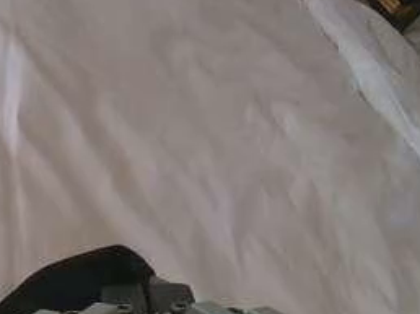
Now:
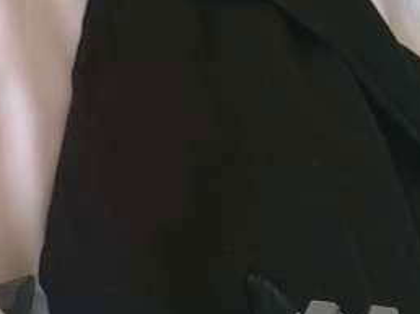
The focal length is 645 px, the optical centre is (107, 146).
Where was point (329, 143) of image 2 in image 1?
out of view
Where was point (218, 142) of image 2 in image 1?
out of view
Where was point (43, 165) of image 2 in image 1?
out of view
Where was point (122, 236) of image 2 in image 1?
out of view
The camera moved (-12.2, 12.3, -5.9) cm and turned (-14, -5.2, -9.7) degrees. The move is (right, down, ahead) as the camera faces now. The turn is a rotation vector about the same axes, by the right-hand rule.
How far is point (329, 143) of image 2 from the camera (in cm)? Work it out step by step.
Same point in image 1: out of view, so can't triangulate
Depth ~ 31.9 cm
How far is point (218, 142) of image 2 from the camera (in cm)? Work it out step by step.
Same point in image 1: out of view, so can't triangulate
Depth ~ 29.3 cm
